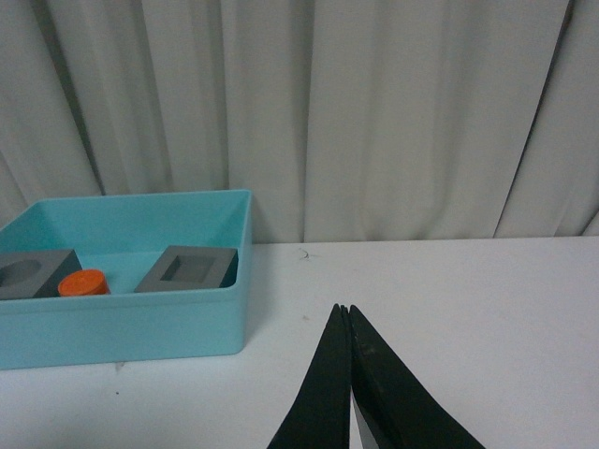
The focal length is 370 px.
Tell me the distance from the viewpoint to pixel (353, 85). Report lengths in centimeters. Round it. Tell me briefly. 48cm, roughly.
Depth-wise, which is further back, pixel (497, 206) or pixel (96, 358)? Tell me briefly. Pixel (497, 206), by depth.
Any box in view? yep
